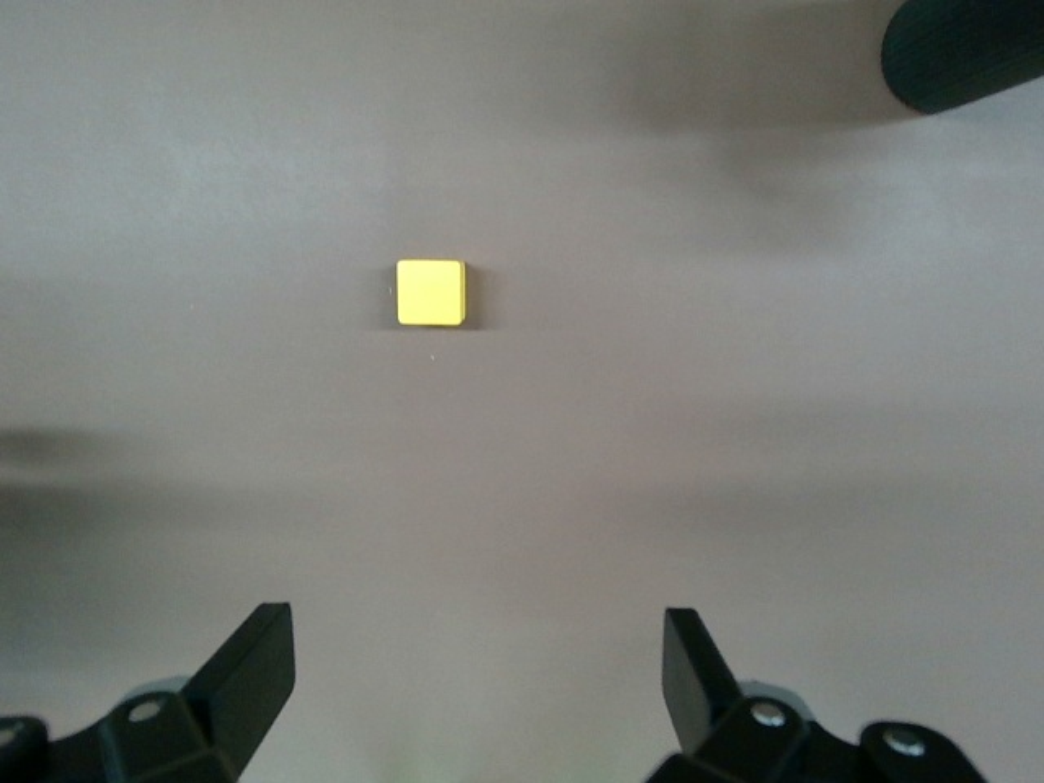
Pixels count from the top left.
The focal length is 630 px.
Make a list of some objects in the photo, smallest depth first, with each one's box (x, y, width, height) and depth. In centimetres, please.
- dark green cylinder: [883, 0, 161, 114]; 44.0 cm
- yellow cube: [396, 259, 71, 67]; 49.8 cm

